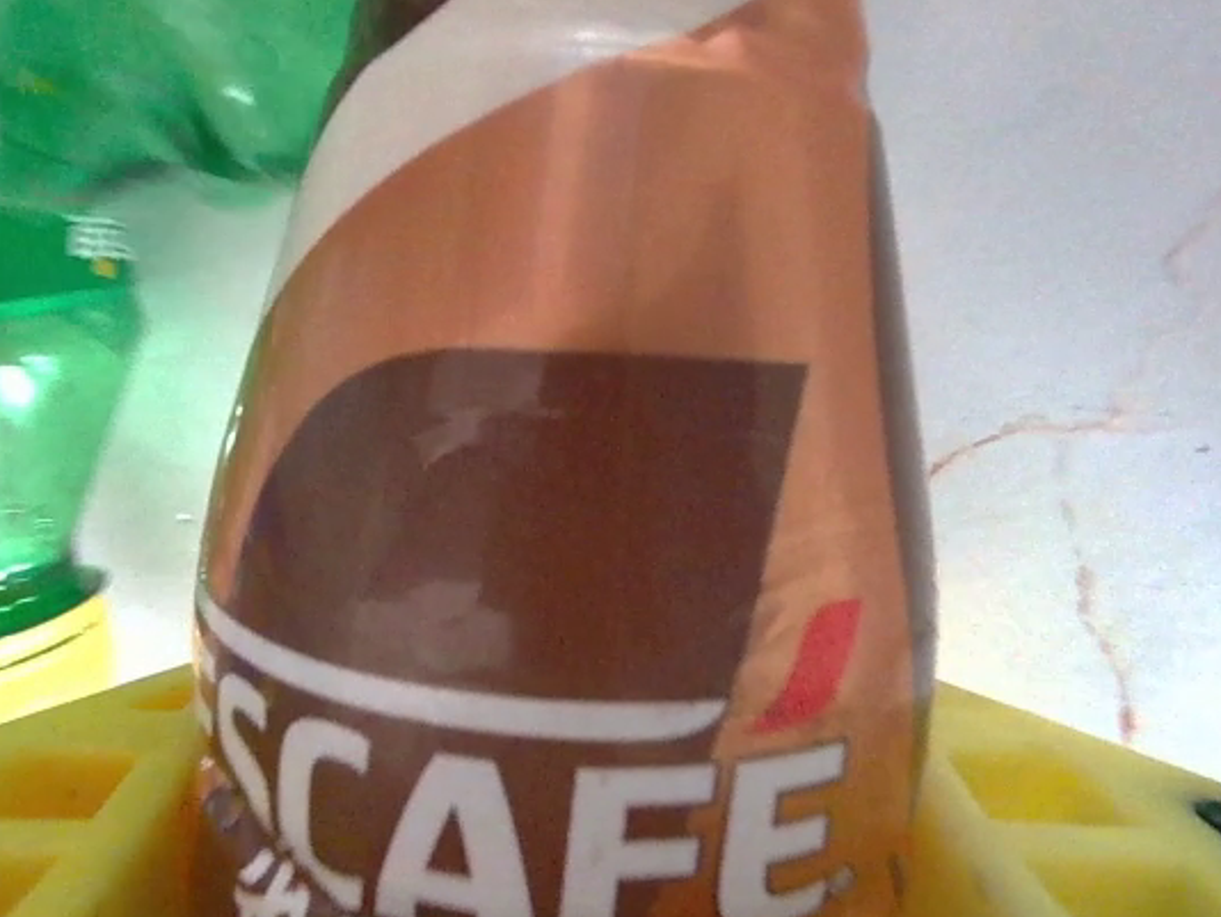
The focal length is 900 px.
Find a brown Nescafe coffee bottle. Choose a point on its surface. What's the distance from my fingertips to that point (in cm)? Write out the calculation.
Where the fingertips would meet: at (536, 700), depth: about 9.4 cm
Brown Nescafe coffee bottle: at (565, 597), depth: about 5.2 cm
Ahead = object depth - fingertip depth = 5.2 - 9.4 = -4.2 cm
Right of the fingertips: about 0.1 cm
Down from the fingertips: about -2.1 cm
Straight-line distance = sqrt(ahead^2 + right^2 + down^2) = sqrt((-4.2)^2 + 0.1^2 + (-2.1)^2) = 4.7 cm
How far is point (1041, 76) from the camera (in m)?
0.090
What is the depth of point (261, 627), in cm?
5.8
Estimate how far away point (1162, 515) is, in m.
0.093
